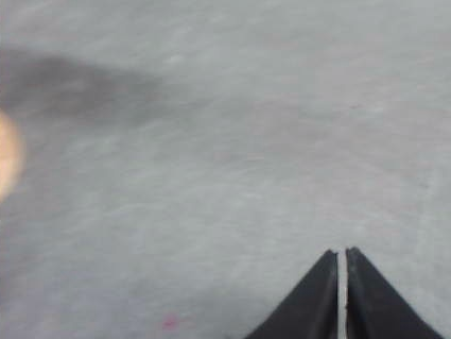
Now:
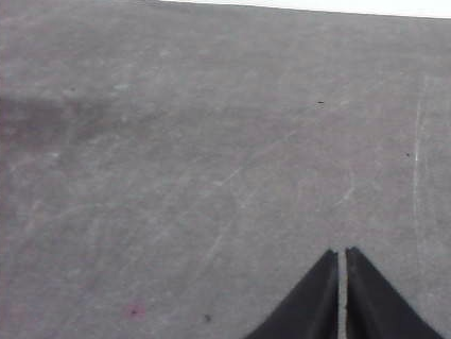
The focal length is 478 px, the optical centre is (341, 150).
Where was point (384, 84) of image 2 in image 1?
[419, 91]
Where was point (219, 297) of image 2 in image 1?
[239, 318]
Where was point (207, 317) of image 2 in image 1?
[229, 337]
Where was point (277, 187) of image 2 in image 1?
[301, 207]
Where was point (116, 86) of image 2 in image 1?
[167, 59]
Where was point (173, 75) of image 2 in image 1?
[220, 52]
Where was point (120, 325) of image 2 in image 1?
[159, 334]
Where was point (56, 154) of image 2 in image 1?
[111, 140]
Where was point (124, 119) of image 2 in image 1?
[173, 104]
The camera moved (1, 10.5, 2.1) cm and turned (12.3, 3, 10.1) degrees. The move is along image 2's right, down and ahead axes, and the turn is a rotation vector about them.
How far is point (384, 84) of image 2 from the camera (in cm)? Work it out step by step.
In image 1: (419, 91)
Lens distortion: small
Corrected for the turn = (419, 91) rotated by (-12.3, -3, -10.1) degrees = (391, 183)
Shift in y = 183 - 84 = 99 px
Pixels from centre = 183 - 150 = 33 px
Depth = (focal length · move down - pixels from centre · move ahead) / shift = (478 · 10.5 - 33 · 2.1) / 99 = (5019 - 69.3) / 99 = 4949.7 / 99 = 50.0 cm
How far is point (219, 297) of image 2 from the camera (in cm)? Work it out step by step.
In image 1: (239, 318)
Lens distortion: small
Corrected for the turn = (239, 318) rotated by (-12.3, -3, -10.1) degrees = (244, 468)
Shift in y = 468 - 297 = 171 px
Pixels from centre = 468 - 150 = 318 px
Depth = (focal length · move down - pixels from centre · move ahead) / shift = (478 · 10.5 - 318 · 2.1) / 171 = (5019 - 667.8) / 171 = 4351.2 / 171 = 25.4 cm
